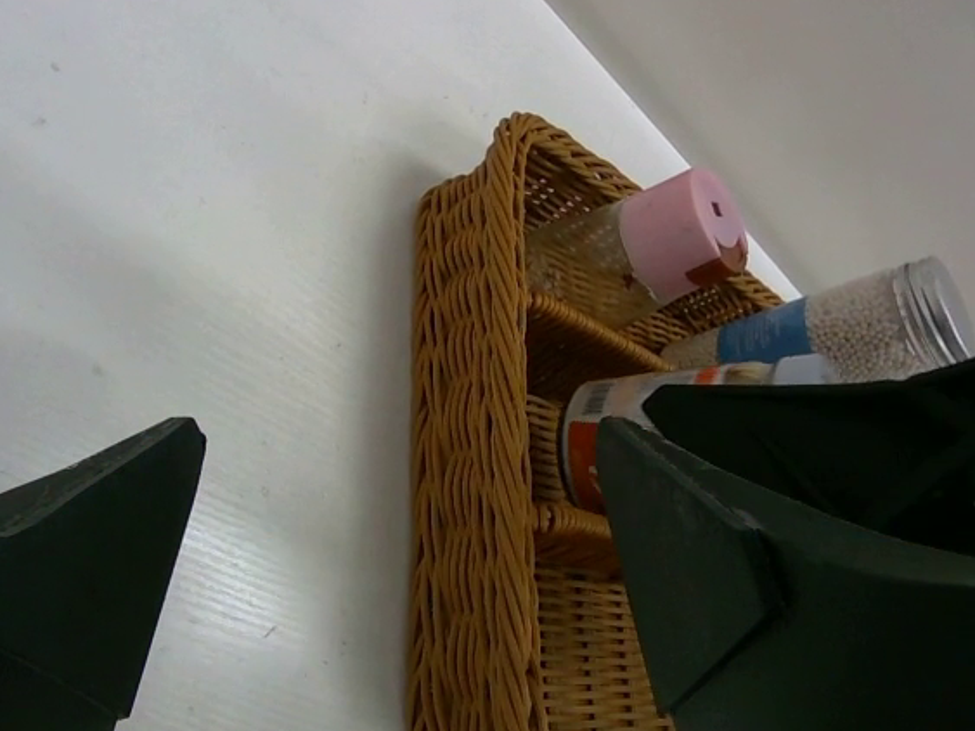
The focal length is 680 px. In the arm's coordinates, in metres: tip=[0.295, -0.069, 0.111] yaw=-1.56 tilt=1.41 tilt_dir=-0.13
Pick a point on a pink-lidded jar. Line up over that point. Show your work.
Pink-lidded jar: pixel (620, 260)
Where the gripper would land: (199, 516)
Gap right in the image ≈ 0.127 m
Gap up in the image ≈ 0.111 m
Image right, in the arm's axes = (cos(yaw), sin(yaw)) = (cos(-1.56), sin(-1.56)) = (0.011, -1.000)
Image up, in the arm's axes = (-sin(yaw), cos(yaw)) = (1.000, 0.011)
Move = gap right × image right + gap up × image up = 0.127 × (0.011, -1.000) + 0.111 × (1.000, 0.011) = (0.112, -0.126) m
Goal = tip + move = (0.295, -0.069) + (0.112, -0.126) = (0.407, -0.195) m
Distance to move = √(0.112² + (-0.126)²) = 0.169 m
Lined up before moving (within 0.02 m)? 0.169 ≥ 0.02, so no
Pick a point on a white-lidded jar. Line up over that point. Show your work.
White-lidded jar: pixel (897, 323)
Where the gripper would land: (199, 516)
Gap right in the image ≈ 0.270 m
Gap up in the image ≈ 0.108 m
Image right, in the arm's axes = (cos(yaw), sin(yaw)) = (cos(-1.56), sin(-1.56)) = (0.011, -1.000)
Image up, in the arm's axes = (-sin(yaw), cos(yaw)) = (1.000, 0.011)
Move = gap right × image right + gap up × image up = 0.270 × (0.011, -1.000) + 0.108 × (1.000, 0.011) = (0.111, -0.269) m
Goal = tip + move = (0.295, -0.069) + (0.111, -0.269) = (0.406, -0.338) m
Distance to move = √(0.111² + (-0.269)²) = 0.291 m
Lined up before moving (within 0.02 m)? 0.291 ≥ 0.02, so no
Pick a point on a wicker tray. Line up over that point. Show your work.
Wicker tray: pixel (527, 669)
Where the gripper would land: (199, 516)
Gap right in the image ≈ 0.087 m
Gap up in the image ≈ -0.045 m
Image right, in the arm's axes = (cos(yaw), sin(yaw)) = (cos(-1.56), sin(-1.56)) = (0.011, -1.000)
Image up, in the arm's axes = (-sin(yaw), cos(yaw)) = (1.000, 0.011)
Move = gap right × image right + gap up × image up = 0.087 × (0.011, -1.000) + (-0.045) × (1.000, 0.011) = (-0.044, -0.087) m
Goal = tip + move = (0.295, -0.069) + (-0.044, -0.087) = (0.251, -0.156) m
Distance to move = √((-0.044)² + (-0.087)²) = 0.097 m
Lined up before moving (within 0.02 m)? 0.097 ≥ 0.02, so no
